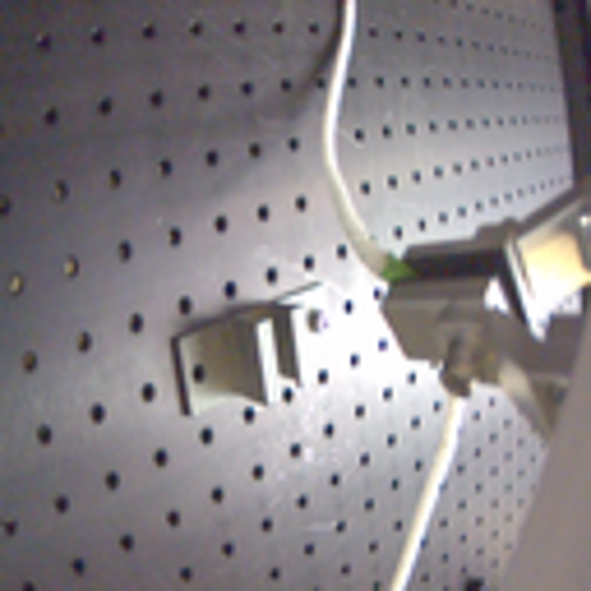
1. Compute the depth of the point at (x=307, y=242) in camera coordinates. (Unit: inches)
10.4in.
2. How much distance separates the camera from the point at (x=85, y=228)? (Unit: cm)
19.5cm.
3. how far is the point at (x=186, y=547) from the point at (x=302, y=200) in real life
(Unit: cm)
15.2cm.
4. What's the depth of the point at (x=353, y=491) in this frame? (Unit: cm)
29.3cm.
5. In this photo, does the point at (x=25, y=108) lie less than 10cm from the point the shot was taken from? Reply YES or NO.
NO.
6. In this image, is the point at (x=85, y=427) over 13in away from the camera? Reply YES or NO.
NO.
